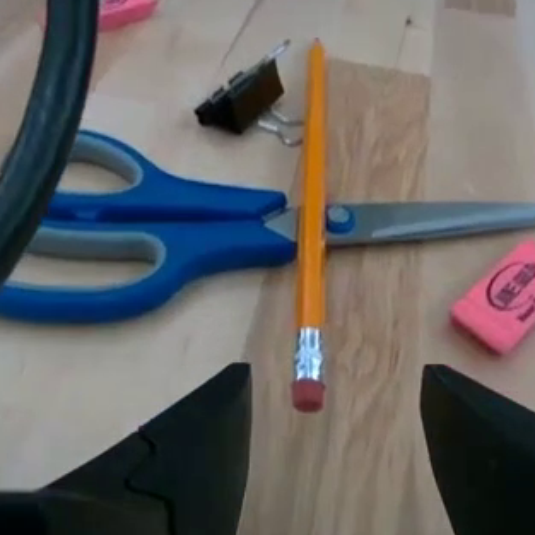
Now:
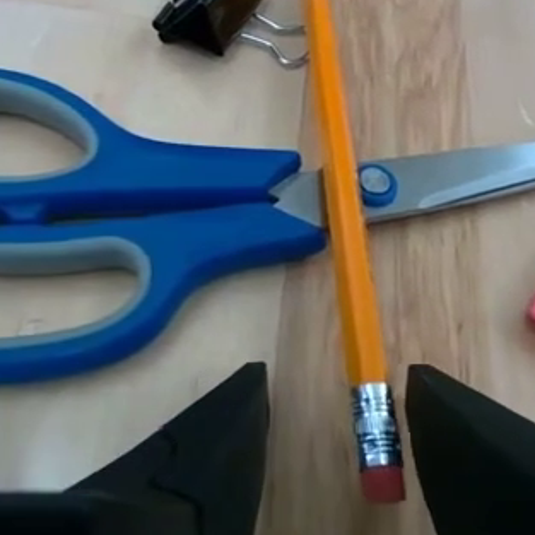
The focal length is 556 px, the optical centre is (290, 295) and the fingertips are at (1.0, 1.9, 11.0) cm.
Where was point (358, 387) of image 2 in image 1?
[300, 330]
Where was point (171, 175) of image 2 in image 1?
[191, 200]
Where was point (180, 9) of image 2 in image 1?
[214, 102]
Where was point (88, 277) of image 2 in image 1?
[119, 263]
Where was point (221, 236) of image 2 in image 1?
[220, 240]
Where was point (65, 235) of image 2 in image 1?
[111, 228]
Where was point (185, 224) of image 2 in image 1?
[195, 230]
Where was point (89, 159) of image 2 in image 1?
[135, 185]
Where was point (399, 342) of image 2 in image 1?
[345, 326]
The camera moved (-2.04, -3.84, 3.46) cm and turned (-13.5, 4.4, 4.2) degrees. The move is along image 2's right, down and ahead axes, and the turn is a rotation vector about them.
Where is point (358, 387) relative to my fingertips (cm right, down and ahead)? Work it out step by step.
Match in image 1: (300, 330)
Lens distortion: small
With the camera's turn undone = (300, 330) rotated by (13.5, -4.4, -4.2) degrees = (255, 199)
Shift in y = 199 − 387 = -188 px
Pixels from centre = 199 − 295 = -96 px
Depth = (focal length × move down − pixels from centre × move ahead) ÷ shift = (556 × (-3.84) − (-96) × 3.46) ÷ (-188) = (-2135.04 − (-332.16)) ÷ (-188) = -1802.88 ÷ (-188) = 9.6 cm
Right of the camera = (x − centre x) × depth ÷ focal length = (358 − 290) × 9.6 ÷ 556 = 1.2 cm
Down from the camera = (y − centre y) × depth ÷ focal length = (387 − 295) × 9.6 ÷ 556 = 1.6 cm
Offset = (right, down, depth) − fingertips = (1.2, 1.6, 9.6) − (1.0, 1.9, 11.0) = (0.2, -0.3, -1.4) cm
Between the fingers? yes
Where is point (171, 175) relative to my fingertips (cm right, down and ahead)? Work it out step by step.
Match in image 1: (191, 200)
Lens distortion: small
With the camera's turn undone = (191, 200) rotated by (13.5, -4.4, -4.2) degrees = (125, 64)
Shift in y = 64 − 175 = -111 px
Pixels from centre = 64 − 295 = -231 px
Depth = (focal length × move down − pixels from centre × move ahead) ÷ shift = (556 × (-3.84) − (-231) × 3.46) ÷ (-111) = (-2135.04 − (-799.26)) ÷ (-111) = -1335.78 ÷ (-111) = 12.0 cm
Right of the camera = (x − centre x) × depth ÷ focal length = (171 − 290) × 12.0 ÷ 556 = -2.6 cm
Down from the camera = (y − centre y) × depth ÷ focal length = (175 − 295) × 12.0 ÷ 556 = -2.6 cm
Offset = (right, down, depth) − fingertips = (-2.6, -2.6, 12.0) − (1.0, 1.9, 11.0) = (-3.6, -4.5, 1.0) cm
Between the fingers? no
